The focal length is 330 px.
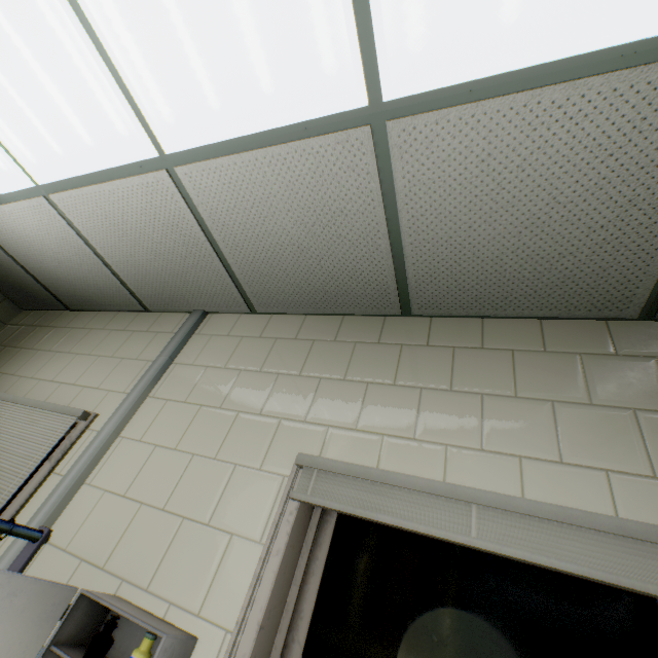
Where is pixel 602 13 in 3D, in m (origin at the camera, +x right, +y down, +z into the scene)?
(0.69, -0.79, 0.83)

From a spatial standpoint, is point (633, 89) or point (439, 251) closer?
point (633, 89)

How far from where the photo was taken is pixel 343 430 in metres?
1.45

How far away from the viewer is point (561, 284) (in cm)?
139

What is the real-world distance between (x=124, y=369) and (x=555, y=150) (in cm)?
251

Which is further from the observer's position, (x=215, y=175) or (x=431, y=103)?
(x=215, y=175)

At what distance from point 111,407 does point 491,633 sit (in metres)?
2.09

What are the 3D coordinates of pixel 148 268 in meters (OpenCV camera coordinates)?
(-1.19, -0.40, 2.17)

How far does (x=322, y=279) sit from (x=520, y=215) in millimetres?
944

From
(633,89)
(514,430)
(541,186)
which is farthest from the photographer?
(514,430)

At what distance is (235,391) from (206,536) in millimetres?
684

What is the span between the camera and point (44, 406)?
2.02m

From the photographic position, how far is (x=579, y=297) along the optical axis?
142cm

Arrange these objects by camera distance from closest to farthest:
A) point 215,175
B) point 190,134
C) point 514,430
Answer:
1. point 514,430
2. point 190,134
3. point 215,175

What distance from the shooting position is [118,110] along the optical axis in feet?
4.60

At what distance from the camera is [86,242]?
7.13 ft

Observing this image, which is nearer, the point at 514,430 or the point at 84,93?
the point at 514,430

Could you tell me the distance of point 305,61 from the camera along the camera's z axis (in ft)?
3.54

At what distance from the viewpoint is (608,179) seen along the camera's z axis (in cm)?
108

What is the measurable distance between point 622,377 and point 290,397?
1399mm

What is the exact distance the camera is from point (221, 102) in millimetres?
1254

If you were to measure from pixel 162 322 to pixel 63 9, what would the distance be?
67.3 inches

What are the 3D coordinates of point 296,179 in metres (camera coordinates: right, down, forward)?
(-0.14, -0.63, 1.40)
